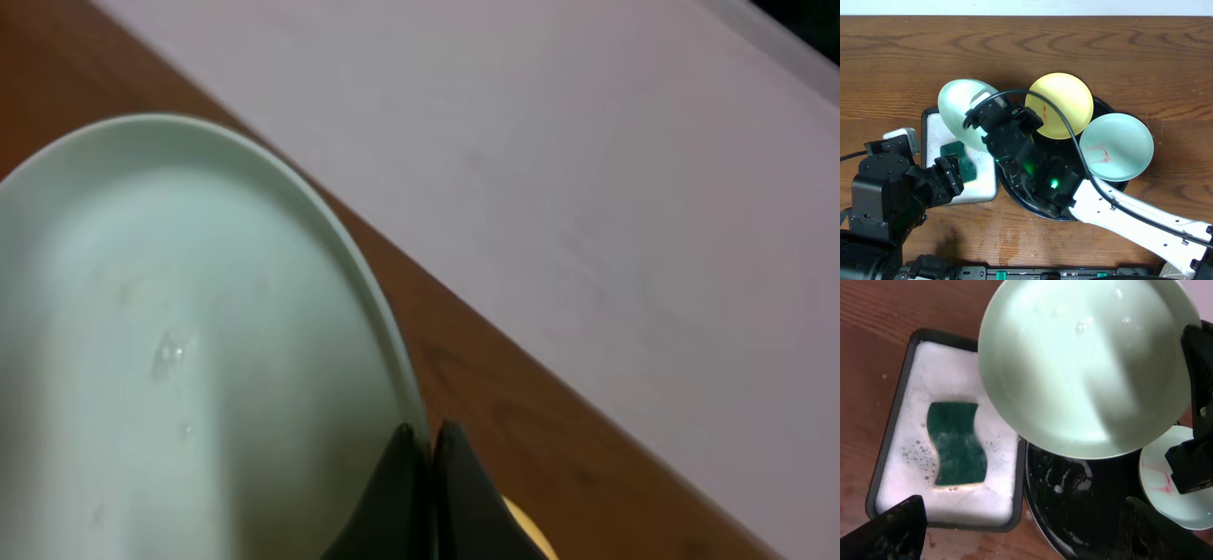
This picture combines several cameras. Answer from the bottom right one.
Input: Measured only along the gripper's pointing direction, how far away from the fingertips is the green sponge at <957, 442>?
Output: roughly 22.6 cm
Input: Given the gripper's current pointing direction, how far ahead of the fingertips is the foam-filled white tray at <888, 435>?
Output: roughly 21.5 cm
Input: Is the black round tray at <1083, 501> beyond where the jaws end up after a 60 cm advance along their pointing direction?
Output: no
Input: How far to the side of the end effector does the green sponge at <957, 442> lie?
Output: left by 9.1 cm
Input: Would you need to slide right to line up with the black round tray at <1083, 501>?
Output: yes
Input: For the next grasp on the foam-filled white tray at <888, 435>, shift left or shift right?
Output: left
